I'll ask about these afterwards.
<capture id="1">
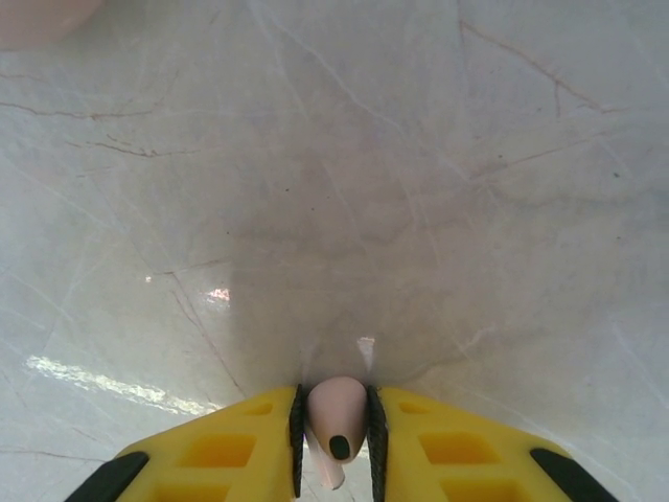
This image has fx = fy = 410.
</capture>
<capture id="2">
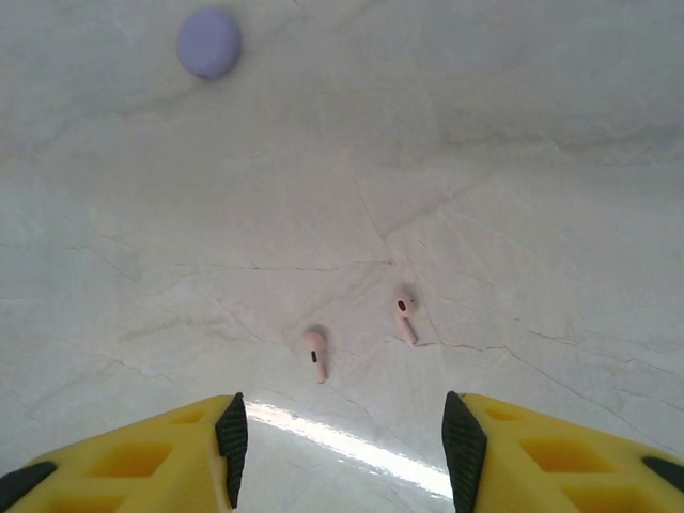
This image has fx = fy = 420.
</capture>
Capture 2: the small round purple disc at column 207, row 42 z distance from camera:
30.1 cm
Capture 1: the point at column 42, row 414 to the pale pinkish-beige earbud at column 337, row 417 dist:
7.6 cm
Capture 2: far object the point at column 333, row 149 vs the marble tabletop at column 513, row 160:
The point at column 333, row 149
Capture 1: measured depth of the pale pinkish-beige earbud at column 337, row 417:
8.4 cm
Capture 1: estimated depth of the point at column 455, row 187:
7.0 cm
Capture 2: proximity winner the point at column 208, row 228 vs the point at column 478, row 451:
The point at column 478, row 451
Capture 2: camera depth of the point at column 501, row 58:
24.6 cm
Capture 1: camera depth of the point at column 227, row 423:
7.2 cm
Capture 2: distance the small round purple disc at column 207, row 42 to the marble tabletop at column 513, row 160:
22.7 cm
